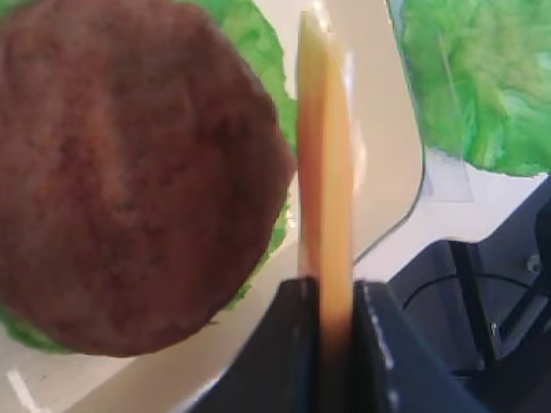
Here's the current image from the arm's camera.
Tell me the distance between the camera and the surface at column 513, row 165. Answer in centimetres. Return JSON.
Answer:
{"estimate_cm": 30.8}
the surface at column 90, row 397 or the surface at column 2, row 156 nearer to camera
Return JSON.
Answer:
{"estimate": "surface at column 2, row 156"}
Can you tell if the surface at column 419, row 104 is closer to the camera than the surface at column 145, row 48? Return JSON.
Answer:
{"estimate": false}
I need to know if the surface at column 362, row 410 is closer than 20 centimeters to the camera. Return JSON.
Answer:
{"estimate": true}
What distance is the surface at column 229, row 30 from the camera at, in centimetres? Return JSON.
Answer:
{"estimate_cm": 20.1}
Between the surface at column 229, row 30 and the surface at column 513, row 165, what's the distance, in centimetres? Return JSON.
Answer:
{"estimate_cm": 17.0}
